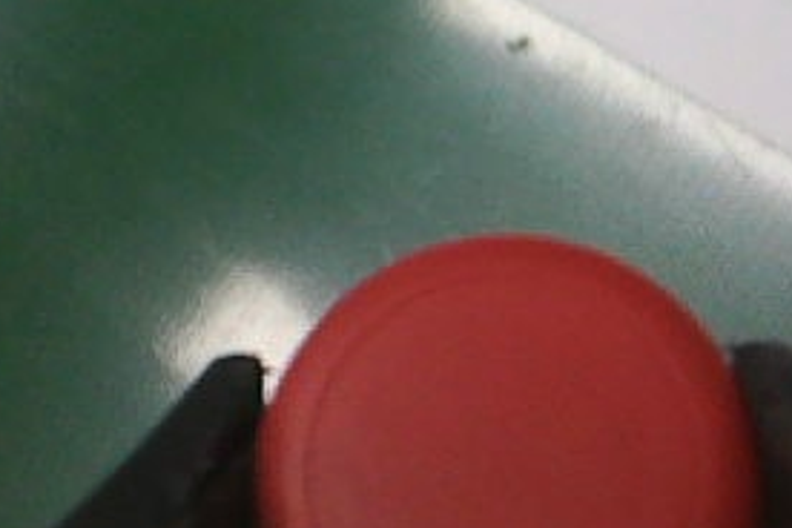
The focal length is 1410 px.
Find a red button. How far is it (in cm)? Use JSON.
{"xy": [509, 492], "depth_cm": 9.4}
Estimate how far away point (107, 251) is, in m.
0.211
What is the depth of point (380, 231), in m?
0.204
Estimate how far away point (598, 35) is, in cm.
29.5
